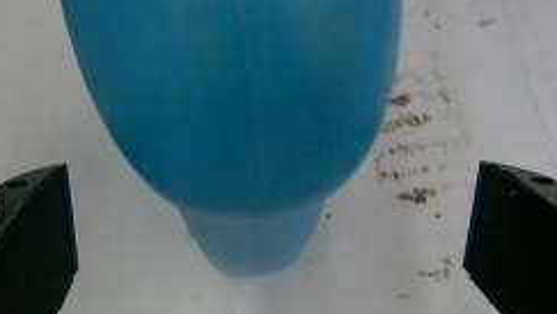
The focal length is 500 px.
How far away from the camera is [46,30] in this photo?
0.804ft

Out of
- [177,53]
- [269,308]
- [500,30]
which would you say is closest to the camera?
[177,53]

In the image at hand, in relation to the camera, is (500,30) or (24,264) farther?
(500,30)

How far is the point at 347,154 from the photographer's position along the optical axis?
0.08m

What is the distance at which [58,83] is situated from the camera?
23.6 cm

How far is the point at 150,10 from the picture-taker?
0.06m

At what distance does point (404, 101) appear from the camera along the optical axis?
24.1 centimetres

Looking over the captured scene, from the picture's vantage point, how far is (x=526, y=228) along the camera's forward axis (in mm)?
91

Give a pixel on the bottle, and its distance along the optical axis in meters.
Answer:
(225,58), 0.066 meters

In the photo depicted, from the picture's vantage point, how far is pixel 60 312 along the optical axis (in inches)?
8.02

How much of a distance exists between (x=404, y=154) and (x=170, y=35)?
184 mm

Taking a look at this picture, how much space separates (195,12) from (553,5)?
250mm

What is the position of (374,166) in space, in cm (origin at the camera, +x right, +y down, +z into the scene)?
(4.2, 0.4, 23.1)

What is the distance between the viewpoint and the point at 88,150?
0.23m

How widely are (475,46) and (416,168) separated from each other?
6.9 cm

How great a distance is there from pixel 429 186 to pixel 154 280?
127 mm

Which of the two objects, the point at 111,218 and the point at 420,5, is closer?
the point at 111,218

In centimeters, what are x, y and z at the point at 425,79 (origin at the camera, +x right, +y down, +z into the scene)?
(6.8, -3.7, 24.5)
